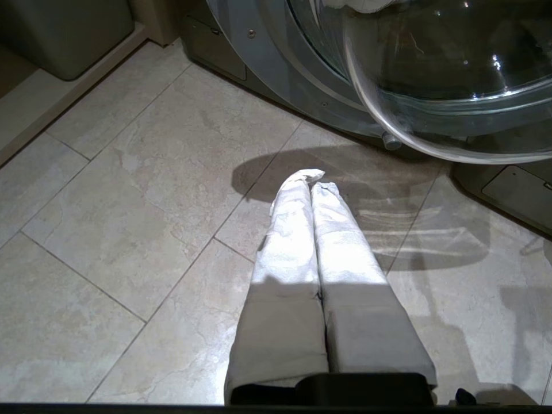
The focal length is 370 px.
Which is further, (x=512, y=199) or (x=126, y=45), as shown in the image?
(x=126, y=45)

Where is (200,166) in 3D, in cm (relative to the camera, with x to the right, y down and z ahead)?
(-17.3, -9.2, 85.7)

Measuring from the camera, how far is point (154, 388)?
0.640 m

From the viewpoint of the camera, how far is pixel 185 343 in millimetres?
678

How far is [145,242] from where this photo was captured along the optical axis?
765mm

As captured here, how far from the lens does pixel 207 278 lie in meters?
0.737

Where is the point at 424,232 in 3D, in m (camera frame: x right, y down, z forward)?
(0.319, 0.054, 0.802)

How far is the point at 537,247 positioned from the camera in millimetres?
793

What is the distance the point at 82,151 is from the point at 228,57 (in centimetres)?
40.6

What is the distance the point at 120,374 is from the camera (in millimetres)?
650

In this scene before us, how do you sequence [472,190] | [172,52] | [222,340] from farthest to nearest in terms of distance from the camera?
[172,52]
[472,190]
[222,340]

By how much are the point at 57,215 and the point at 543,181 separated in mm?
969

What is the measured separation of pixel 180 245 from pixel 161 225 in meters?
0.064

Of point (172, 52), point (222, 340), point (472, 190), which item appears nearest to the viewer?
point (222, 340)

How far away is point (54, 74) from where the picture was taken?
902mm

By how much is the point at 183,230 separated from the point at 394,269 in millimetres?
443

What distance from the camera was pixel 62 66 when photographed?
2.831 feet

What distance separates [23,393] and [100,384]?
132mm

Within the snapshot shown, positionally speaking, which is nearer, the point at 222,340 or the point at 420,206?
the point at 222,340

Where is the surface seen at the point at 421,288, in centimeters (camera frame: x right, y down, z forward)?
(29.1, 16.4, 74.4)

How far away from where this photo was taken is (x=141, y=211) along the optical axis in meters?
0.798

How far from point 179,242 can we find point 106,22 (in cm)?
56.3

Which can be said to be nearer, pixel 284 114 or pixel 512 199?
pixel 512 199
